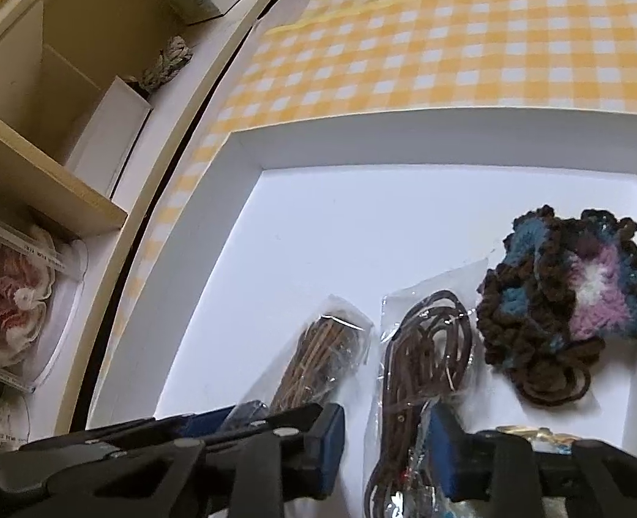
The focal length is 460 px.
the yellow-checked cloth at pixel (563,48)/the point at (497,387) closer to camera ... the point at (497,387)
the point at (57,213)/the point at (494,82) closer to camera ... the point at (494,82)
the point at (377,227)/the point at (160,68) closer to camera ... the point at (377,227)
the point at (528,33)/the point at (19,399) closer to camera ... the point at (528,33)
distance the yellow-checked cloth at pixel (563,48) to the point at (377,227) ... 9.0 inches
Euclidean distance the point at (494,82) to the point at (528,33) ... 3.0 inches
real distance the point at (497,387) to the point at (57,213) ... 18.8 inches
